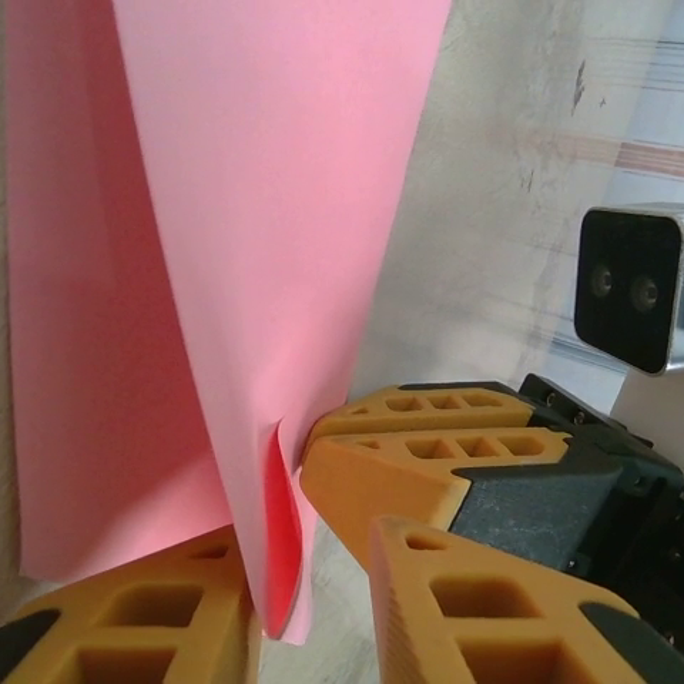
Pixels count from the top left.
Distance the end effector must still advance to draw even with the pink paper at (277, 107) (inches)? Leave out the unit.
1.2
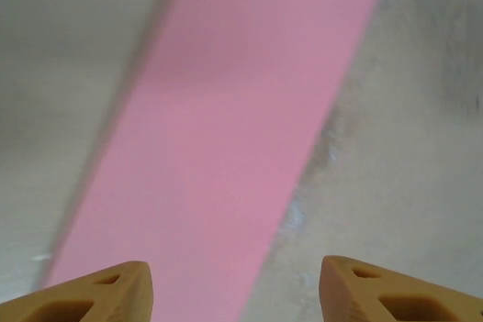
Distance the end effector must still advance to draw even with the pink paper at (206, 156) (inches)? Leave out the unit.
3.0
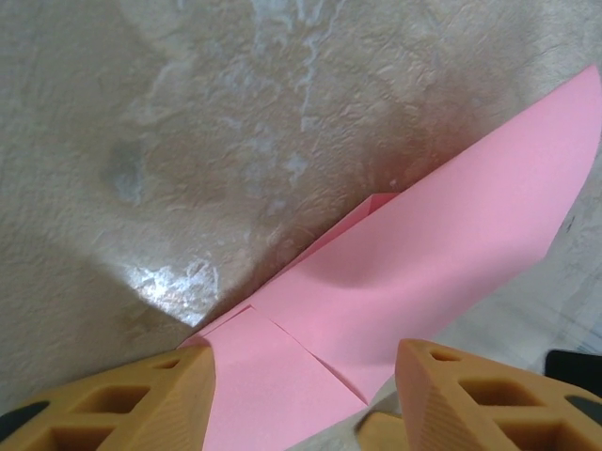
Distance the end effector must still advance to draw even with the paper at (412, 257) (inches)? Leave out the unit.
1.3
